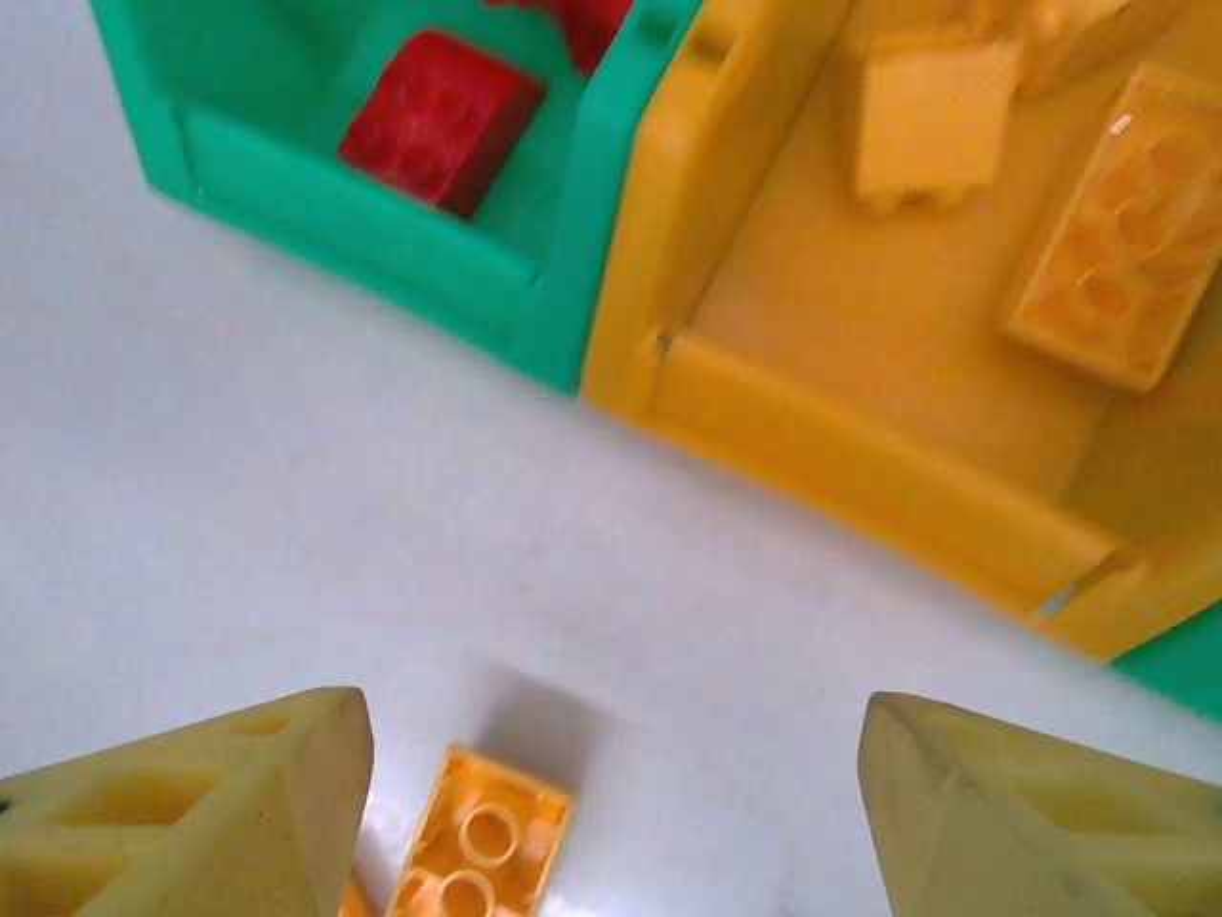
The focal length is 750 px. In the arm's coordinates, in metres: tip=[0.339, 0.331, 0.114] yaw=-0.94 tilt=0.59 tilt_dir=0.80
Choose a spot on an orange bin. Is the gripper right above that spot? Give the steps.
Orange bin: at (841, 449)
Going straight down, the gripper lands at: (657, 634)
Error right in the picture ≈ 0.038 m
Error up in the picture ≈ 0.042 m
Picture right, in the arm's axes = (cos(yaw), sin(yaw)) = (cos(-0.94), sin(-0.94)) = (0.590, -0.808)
Picture up, in the arm's axes = (-sin(yaw), cos(yaw)) = (0.808, 0.590)
Move = error right * picture right + error up * picture up = 0.038 * (0.590, -0.808) + 0.042 * (0.808, 0.590) = (0.056, -0.006) m
Target = tip + move = (0.339, 0.331) + (0.056, -0.006) = (0.395, 0.325) m
Length of the move = sqrt(0.056^2 + (-0.006)^2) = 0.056 m
Lined up (within 0.02 m)? 0.056 >= 0.02, so no
